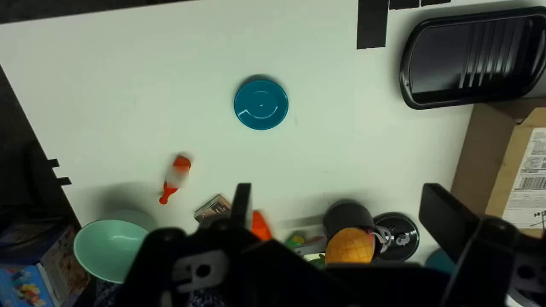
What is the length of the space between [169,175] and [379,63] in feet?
1.503

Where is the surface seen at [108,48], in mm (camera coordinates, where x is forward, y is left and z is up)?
(524, 277, 176)

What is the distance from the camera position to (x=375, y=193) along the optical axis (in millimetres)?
692

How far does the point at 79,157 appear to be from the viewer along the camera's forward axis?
617 millimetres

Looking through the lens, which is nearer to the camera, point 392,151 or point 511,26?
point 511,26

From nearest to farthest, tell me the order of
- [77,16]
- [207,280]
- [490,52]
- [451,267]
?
[207,280] < [77,16] < [490,52] < [451,267]

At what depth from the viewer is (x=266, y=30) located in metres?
0.522

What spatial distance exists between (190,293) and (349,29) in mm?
514

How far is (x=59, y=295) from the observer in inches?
33.00

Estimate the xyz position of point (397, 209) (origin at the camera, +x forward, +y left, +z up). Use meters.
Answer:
(0.718, -0.283, -0.128)

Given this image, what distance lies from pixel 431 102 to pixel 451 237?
1.585 feet

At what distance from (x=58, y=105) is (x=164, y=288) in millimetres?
612

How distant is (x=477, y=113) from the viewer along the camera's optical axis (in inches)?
23.44

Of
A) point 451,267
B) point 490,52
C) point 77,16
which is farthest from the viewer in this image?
point 451,267

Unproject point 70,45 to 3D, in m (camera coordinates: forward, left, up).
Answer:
(0.519, 0.336, 0.180)

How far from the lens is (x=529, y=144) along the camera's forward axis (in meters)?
0.514

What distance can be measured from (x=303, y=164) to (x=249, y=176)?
0.379 feet

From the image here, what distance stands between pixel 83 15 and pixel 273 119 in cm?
35.1

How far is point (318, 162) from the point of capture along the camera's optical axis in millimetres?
648

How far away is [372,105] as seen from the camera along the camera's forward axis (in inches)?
23.37

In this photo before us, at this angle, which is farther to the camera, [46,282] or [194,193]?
[46,282]

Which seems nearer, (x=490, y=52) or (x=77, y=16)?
(x=77, y=16)

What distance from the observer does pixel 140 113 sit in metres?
0.580
